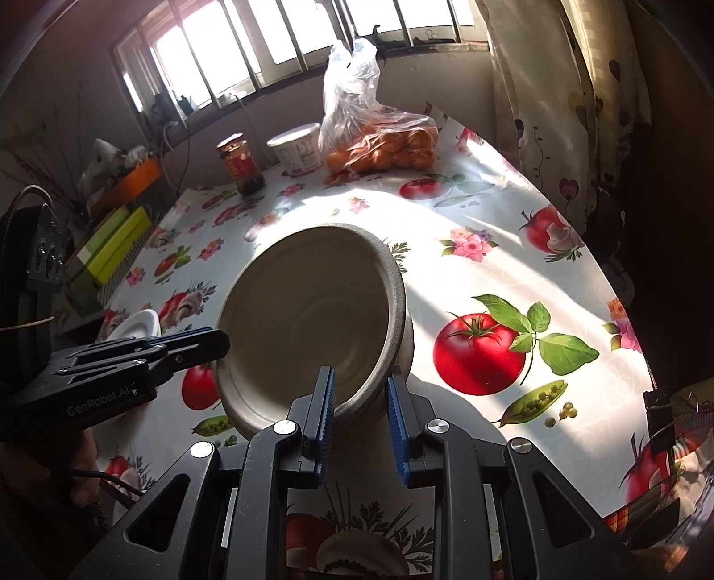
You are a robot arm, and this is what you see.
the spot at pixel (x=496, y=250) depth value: 23.9 centimeters
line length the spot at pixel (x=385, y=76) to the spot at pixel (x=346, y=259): 65.1 centimeters
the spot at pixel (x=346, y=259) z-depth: 17.3 centimeters
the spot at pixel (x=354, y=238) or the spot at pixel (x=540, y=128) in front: the spot at pixel (x=354, y=238)
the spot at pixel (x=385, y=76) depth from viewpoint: 51.7 centimeters
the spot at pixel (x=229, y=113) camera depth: 58.9 centimeters
